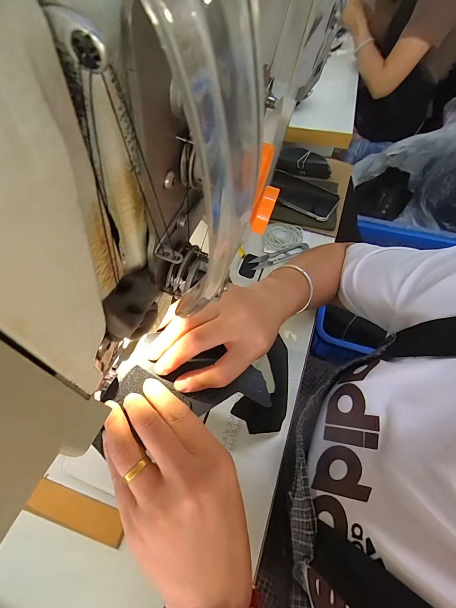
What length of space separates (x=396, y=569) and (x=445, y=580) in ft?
0.104

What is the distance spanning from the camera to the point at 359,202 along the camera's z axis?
3.407 ft

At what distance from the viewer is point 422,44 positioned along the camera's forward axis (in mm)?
843

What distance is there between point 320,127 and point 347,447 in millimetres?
1112

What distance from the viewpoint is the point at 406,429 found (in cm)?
24.9

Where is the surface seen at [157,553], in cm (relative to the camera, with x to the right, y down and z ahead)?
(-4.1, 14.7, 17.4)

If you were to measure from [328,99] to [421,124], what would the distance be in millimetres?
463

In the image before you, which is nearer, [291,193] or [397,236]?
[291,193]

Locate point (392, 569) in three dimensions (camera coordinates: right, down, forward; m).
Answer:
(0.110, 0.178, 0.198)

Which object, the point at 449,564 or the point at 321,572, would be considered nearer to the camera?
the point at 449,564

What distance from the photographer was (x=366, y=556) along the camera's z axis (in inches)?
8.43

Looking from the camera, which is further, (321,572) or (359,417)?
(359,417)

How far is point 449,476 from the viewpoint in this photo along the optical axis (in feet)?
0.636

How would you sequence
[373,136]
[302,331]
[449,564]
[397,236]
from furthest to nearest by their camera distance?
[373,136] → [397,236] → [302,331] → [449,564]

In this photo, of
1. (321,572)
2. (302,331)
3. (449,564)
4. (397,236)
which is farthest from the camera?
(397,236)

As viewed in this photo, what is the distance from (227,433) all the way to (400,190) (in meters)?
1.068

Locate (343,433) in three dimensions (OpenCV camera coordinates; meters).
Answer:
(0.115, 0.129, 0.296)

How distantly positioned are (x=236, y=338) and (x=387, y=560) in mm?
184

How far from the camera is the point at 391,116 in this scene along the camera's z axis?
107.4 centimetres

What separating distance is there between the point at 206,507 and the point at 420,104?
1.416m

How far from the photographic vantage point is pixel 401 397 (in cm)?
26.4

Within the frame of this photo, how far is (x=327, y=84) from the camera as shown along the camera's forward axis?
904mm

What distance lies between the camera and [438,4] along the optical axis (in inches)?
31.03
